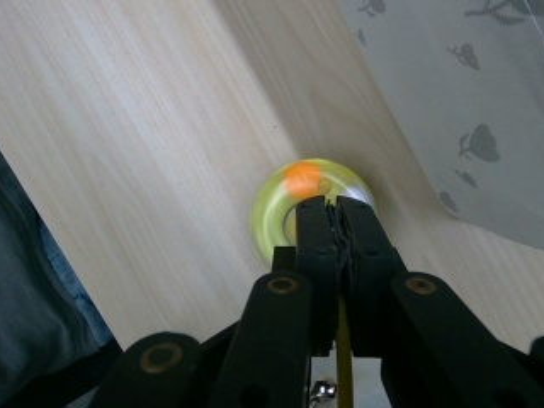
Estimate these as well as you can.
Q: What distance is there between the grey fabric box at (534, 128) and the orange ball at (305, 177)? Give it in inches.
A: 5.3 inches
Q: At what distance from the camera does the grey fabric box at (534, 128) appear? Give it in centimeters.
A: 12.5 centimeters
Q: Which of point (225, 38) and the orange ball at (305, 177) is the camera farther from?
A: Point (225, 38)
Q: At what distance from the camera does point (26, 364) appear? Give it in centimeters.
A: 38.0 centimeters
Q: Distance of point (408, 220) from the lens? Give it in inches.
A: 11.2 inches
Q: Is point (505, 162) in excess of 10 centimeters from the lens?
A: Yes
